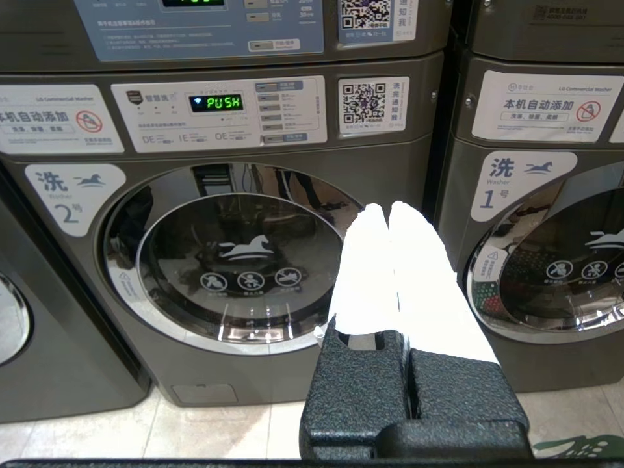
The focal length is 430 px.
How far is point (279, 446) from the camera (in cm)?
116.9
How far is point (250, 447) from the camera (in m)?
1.166
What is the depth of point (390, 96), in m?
0.612
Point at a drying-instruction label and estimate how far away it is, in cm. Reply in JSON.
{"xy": [537, 108], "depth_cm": 61.3}
